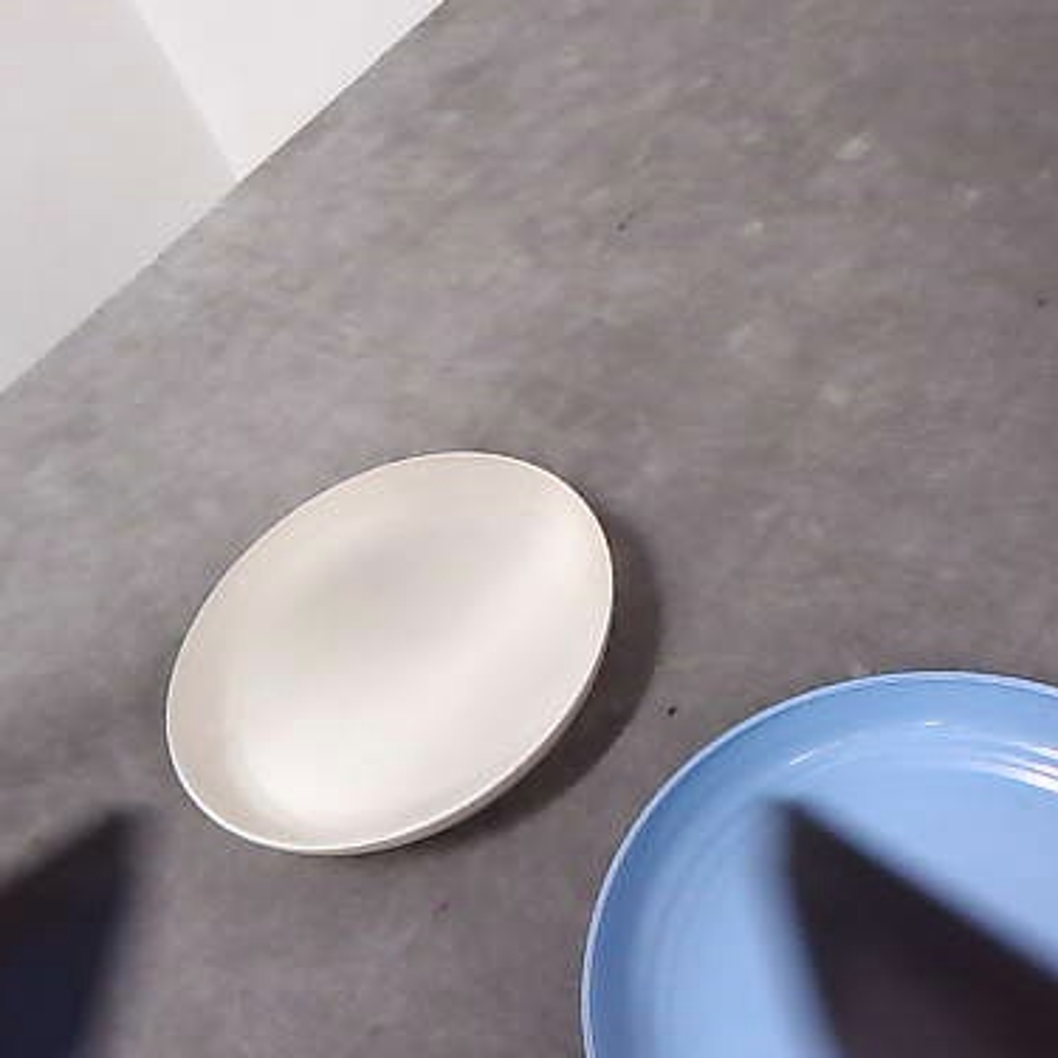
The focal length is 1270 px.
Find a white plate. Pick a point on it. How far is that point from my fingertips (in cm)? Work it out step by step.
Where the fingertips would meet: pixel (461, 840), depth ≈ 12.3 cm
White plate: pixel (402, 644), depth ≈ 53.8 cm
Ahead = object depth - fingertip depth = 53.8 - 12.3 = 41.5 cm
Right of the fingertips ≈ -2.2 cm
Down from the fingertips ≈ 1.7 cm
Total distance = √(ahead² + right² + down²) = √(41.5² + (-2.2)² + 1.7²) = 41.6 cm
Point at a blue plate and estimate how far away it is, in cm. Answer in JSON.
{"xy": [1028, 799], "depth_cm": 39.2}
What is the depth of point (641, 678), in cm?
48.5
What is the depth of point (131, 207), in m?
1.50
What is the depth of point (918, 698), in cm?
41.4
